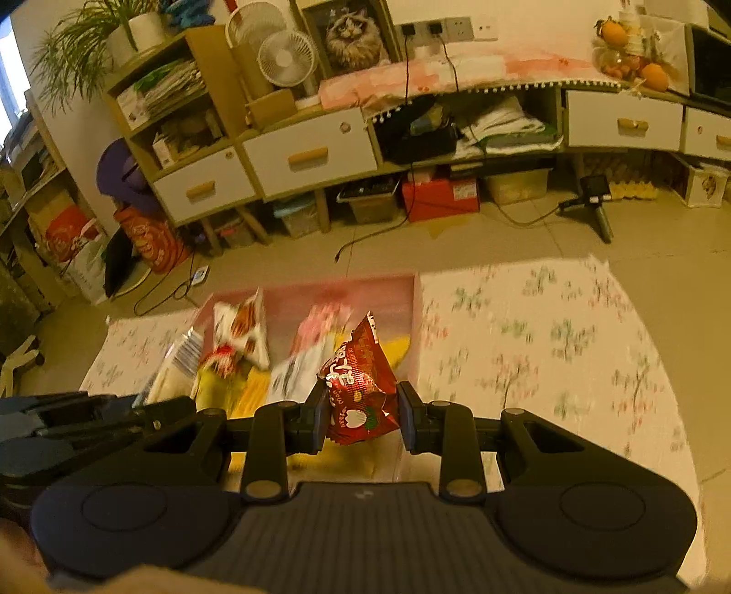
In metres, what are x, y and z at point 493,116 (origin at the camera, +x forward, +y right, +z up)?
(0.788, 0.365, 0.543)

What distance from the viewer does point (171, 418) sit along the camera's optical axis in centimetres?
16.7

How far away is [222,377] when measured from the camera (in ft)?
0.940

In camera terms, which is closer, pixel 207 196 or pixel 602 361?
pixel 602 361

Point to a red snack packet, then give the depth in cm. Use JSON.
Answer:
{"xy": [360, 388], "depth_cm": 13.5}

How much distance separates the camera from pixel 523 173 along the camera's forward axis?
889mm

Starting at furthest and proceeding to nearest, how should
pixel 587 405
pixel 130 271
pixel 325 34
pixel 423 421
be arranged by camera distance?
pixel 130 271 > pixel 325 34 > pixel 587 405 > pixel 423 421

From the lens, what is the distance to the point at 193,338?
20.7 cm

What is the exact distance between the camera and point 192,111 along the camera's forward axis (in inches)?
36.00

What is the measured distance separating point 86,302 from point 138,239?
713 mm

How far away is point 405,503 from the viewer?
0.174 feet

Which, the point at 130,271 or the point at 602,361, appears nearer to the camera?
the point at 602,361

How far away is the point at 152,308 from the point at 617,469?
1.393 m

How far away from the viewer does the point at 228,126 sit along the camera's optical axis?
83.7cm

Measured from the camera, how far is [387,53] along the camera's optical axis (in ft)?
2.792

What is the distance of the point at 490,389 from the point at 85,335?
5.582ft

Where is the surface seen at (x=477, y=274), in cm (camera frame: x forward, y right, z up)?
(35.6, 12.5, 4.0)

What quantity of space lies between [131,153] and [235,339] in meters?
1.153
